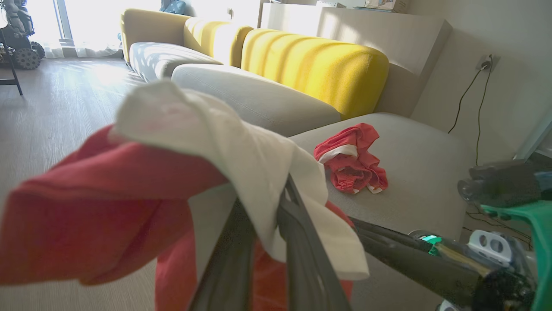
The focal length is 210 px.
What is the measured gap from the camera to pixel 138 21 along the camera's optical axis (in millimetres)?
2103

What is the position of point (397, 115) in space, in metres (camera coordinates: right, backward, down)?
(0.642, -1.080, -0.166)

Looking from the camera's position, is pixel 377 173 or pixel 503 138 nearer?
pixel 377 173

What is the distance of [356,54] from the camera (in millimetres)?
1047

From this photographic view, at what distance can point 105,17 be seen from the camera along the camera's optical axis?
2.592 m

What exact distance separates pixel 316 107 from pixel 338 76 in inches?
10.17

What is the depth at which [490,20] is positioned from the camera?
0.907 m

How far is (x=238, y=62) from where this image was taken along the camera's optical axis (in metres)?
1.763

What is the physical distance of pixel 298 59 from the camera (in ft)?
4.253

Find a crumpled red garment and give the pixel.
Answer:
(351, 164)

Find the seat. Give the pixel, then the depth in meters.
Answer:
[414,172], 0.582 meters

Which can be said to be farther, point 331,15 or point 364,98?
point 331,15

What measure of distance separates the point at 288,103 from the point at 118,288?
86.0 centimetres

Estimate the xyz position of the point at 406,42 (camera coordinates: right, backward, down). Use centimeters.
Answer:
(69.3, -107.4, -55.1)

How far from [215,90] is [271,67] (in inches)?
21.29

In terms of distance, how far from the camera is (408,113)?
1.176 meters

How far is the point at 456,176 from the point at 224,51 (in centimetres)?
179.2

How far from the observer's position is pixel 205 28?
200.2 centimetres

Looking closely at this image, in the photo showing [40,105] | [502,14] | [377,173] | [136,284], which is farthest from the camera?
[40,105]
